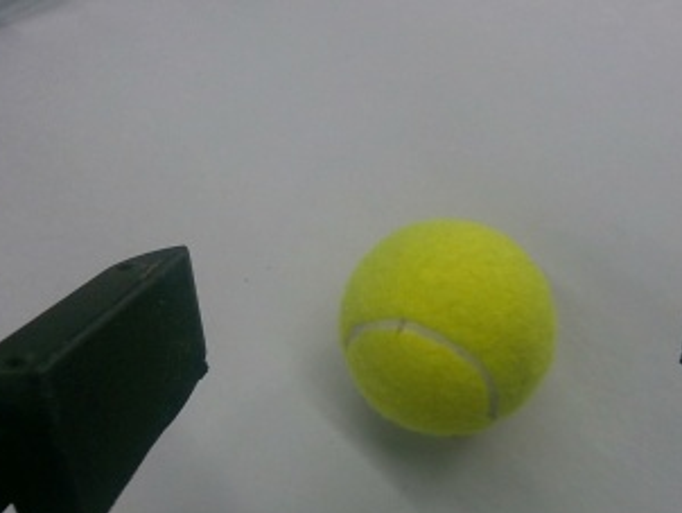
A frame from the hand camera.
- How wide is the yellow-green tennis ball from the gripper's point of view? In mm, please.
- around 61 millimeters
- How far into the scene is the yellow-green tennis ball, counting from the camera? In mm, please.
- around 124 millimeters
